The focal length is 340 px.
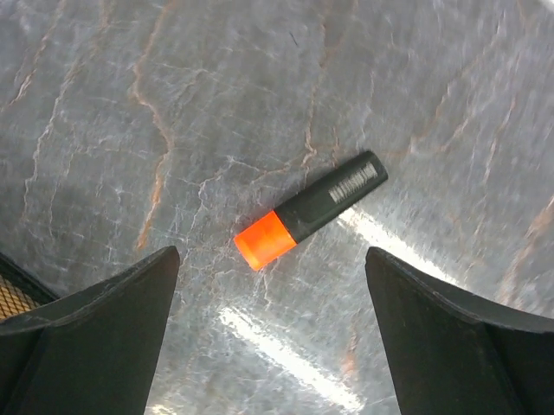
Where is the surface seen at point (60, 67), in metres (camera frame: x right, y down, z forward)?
(-0.141, -0.092, 0.219)

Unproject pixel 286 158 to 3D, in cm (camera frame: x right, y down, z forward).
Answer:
(0.8, -3.3, 22.4)

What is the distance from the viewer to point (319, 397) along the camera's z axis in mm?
239

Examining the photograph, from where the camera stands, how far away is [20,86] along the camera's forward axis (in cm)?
22.0

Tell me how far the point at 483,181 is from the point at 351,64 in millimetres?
118

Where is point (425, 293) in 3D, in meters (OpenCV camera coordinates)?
(0.041, 0.023, 0.092)

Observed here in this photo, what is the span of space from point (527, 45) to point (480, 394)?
24.0 centimetres

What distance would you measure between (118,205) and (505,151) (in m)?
0.262

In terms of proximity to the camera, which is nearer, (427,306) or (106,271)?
(427,306)

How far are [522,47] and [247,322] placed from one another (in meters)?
0.257

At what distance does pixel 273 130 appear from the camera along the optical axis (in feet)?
0.730

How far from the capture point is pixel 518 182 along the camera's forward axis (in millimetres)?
225

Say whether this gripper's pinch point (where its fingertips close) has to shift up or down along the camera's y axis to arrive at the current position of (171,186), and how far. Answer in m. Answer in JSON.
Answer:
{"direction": "up", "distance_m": 0.036}

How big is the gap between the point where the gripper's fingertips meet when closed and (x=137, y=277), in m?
0.059

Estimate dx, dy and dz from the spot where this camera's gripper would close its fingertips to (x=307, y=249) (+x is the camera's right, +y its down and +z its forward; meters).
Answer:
(0.024, 0.007, 0.081)

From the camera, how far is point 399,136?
0.730 ft

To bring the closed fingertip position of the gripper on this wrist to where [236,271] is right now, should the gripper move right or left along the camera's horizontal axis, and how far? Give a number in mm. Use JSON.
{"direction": "left", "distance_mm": 25}

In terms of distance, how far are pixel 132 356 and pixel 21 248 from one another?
0.184 metres

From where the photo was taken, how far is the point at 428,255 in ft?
0.753

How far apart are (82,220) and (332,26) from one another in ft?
0.689

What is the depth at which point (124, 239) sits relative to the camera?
0.229 meters

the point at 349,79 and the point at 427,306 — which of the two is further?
the point at 349,79

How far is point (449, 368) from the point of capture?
0.260 ft

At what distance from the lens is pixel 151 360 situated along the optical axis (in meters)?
0.119
